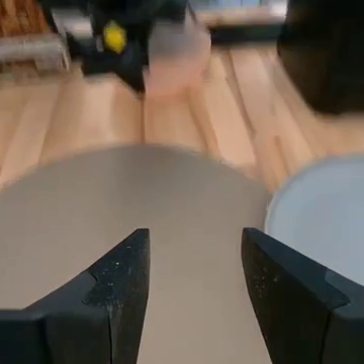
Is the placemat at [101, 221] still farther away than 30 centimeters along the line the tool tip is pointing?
No.
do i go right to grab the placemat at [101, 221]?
No.
